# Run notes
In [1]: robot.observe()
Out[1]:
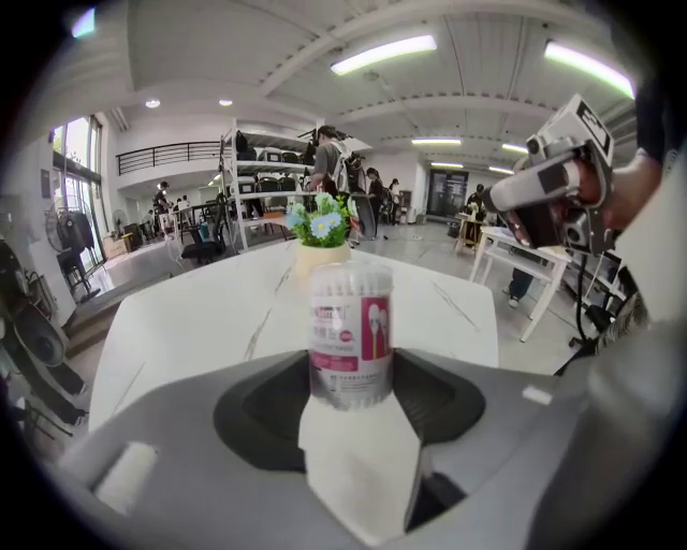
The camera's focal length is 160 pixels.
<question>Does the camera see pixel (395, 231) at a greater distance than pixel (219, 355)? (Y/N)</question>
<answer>Y</answer>
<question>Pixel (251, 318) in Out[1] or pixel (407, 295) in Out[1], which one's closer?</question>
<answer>pixel (251, 318) in Out[1]</answer>
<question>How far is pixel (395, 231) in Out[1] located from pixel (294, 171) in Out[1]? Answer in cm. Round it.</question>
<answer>313</answer>
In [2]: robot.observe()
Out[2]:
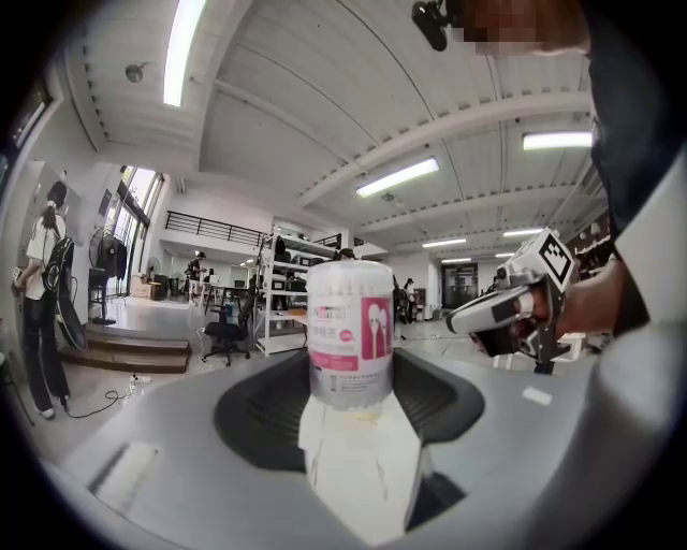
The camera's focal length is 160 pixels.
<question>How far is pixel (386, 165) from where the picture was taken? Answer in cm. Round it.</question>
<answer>202</answer>
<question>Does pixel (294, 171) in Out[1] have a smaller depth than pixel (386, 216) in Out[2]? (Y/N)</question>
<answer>Y</answer>
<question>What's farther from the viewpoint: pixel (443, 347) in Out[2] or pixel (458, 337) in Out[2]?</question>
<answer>pixel (458, 337) in Out[2]</answer>
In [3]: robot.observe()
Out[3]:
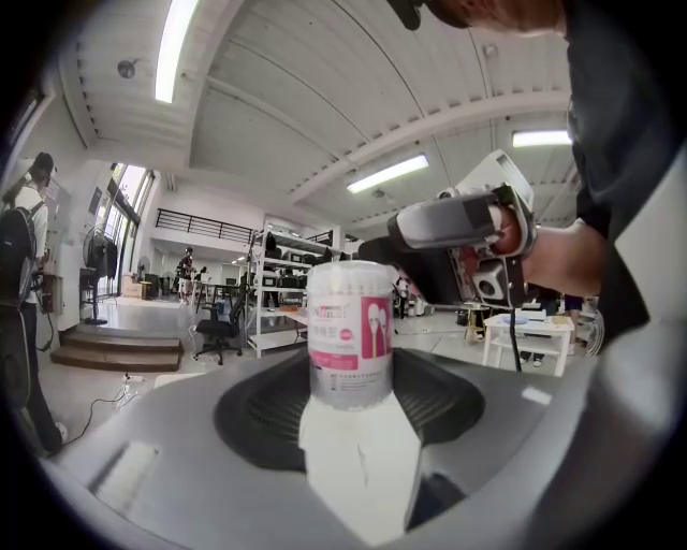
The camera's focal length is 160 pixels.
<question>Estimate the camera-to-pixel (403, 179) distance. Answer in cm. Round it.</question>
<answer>241</answer>
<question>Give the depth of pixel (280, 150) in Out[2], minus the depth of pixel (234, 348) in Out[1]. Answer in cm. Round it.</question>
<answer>162</answer>
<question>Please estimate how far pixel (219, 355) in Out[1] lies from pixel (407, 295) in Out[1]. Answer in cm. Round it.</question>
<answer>33</answer>
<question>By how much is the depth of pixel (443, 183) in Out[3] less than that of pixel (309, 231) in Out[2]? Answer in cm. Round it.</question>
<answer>673</answer>
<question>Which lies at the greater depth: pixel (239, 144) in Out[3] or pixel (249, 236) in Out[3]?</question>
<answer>pixel (249, 236) in Out[3]</answer>
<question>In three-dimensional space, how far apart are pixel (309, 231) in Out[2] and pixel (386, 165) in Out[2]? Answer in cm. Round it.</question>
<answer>758</answer>
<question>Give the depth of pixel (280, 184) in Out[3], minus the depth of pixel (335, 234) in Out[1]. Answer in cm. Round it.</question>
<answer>233</answer>
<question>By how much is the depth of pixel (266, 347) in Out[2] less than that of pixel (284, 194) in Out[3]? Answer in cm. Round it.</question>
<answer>90</answer>
